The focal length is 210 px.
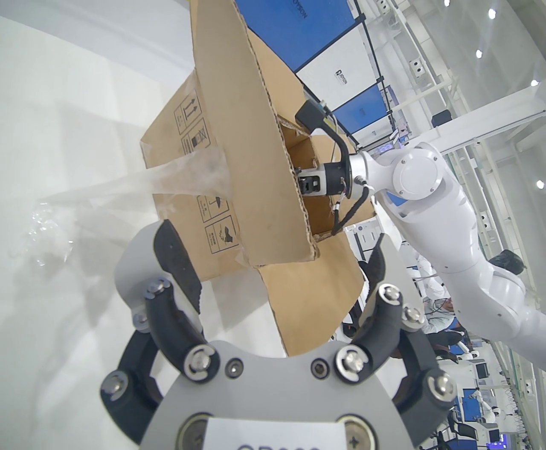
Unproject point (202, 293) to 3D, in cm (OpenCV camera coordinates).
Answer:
(-12.2, 11.1, 32.5)

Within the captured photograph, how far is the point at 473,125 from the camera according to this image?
5136mm

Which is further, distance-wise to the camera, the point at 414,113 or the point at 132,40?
the point at 414,113

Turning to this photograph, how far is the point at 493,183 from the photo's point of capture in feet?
21.709

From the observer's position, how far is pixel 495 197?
21.811 feet

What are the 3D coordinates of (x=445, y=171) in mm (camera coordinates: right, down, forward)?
(255, -81, 299)

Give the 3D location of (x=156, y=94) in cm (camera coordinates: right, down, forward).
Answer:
(-22.4, -24.0, 35.9)

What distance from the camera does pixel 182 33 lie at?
4.428 ft

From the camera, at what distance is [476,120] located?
5.070 metres

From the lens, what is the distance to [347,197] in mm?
329

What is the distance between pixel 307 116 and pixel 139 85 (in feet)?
0.985

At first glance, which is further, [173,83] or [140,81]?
[173,83]

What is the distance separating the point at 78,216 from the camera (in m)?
0.228

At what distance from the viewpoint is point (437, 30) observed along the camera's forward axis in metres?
5.841

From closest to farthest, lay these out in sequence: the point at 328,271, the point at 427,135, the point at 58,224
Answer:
the point at 58,224 < the point at 328,271 < the point at 427,135

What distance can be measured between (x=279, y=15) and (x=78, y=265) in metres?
2.820

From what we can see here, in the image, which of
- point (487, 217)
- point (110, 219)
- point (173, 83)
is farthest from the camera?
point (487, 217)

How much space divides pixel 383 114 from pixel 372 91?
1.063m

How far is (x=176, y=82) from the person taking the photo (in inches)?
46.51

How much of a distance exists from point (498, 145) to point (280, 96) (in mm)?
9854

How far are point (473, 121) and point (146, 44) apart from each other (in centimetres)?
750.7

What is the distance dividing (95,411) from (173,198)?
0.827 ft

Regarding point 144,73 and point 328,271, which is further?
point 144,73
